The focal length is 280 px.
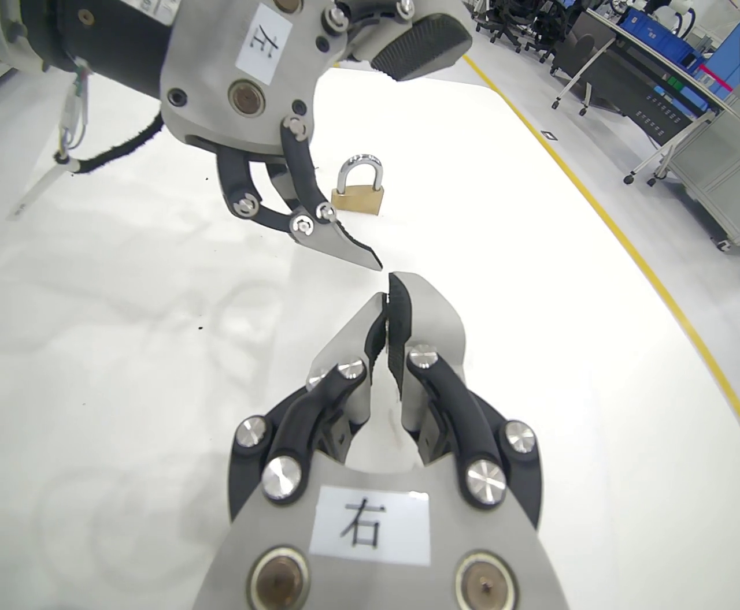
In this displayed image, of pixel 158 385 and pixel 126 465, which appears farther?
pixel 158 385

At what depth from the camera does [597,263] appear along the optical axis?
289 millimetres

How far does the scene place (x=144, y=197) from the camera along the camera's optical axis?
22.4 cm

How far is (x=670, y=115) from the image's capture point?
5.827 feet

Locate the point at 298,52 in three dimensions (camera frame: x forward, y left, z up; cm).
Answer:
(9.7, 2.8, 8.5)

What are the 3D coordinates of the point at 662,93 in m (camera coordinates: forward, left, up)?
(1.806, -2.052, 1.381)

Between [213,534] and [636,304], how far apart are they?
0.39 meters

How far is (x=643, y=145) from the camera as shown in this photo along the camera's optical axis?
97.82 inches

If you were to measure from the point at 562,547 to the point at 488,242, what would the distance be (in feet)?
0.76

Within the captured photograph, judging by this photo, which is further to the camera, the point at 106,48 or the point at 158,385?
the point at 158,385

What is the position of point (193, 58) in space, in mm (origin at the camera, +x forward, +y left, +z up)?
(84, 59, 74)

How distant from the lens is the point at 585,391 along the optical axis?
0.20 meters

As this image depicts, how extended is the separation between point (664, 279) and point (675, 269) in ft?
0.60

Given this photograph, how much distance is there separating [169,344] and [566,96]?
12.399 ft

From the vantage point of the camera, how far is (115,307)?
173 millimetres

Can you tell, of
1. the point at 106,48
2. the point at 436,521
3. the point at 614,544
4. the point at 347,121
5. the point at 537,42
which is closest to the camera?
the point at 436,521

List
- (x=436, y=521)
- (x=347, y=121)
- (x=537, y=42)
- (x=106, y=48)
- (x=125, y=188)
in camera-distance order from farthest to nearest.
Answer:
(x=537, y=42) > (x=347, y=121) > (x=125, y=188) > (x=106, y=48) > (x=436, y=521)

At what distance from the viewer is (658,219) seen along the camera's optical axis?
180.2 centimetres

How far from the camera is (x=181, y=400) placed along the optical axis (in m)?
0.15

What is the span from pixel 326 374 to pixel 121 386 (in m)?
0.15

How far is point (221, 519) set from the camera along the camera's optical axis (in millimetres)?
127

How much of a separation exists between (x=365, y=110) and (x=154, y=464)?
404 millimetres

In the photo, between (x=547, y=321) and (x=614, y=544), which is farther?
(x=547, y=321)
